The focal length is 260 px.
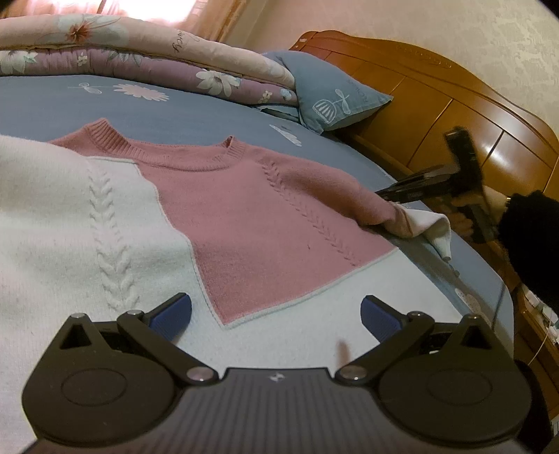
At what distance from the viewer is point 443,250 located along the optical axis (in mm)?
448

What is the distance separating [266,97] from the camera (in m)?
0.897

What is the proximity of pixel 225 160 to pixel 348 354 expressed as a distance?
0.279 m

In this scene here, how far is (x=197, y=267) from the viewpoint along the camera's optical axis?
0.166 m

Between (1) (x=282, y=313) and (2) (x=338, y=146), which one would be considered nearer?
(1) (x=282, y=313)

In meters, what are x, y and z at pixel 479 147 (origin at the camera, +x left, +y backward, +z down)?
(-0.763, -0.716, -0.324)

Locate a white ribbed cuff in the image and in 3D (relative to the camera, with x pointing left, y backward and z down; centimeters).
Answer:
[419,220], at (-24.2, -39.2, -2.3)

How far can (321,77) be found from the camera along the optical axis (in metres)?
0.948

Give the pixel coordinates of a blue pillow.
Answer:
(335, 101)

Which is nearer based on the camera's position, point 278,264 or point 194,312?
point 194,312

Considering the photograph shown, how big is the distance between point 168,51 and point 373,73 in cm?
94.9

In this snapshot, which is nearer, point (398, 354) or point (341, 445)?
point (341, 445)

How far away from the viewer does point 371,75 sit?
1043 millimetres

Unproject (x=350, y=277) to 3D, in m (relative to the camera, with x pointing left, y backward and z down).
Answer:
(-0.072, -0.241, 0.042)

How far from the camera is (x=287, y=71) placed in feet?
3.084

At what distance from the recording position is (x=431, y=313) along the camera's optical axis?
0.251 metres

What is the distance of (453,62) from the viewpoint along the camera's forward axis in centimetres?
78.8

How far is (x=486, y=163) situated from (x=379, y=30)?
1.001 m

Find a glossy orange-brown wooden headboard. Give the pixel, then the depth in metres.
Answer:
(437, 108), 0.832 metres

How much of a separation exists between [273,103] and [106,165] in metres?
0.883
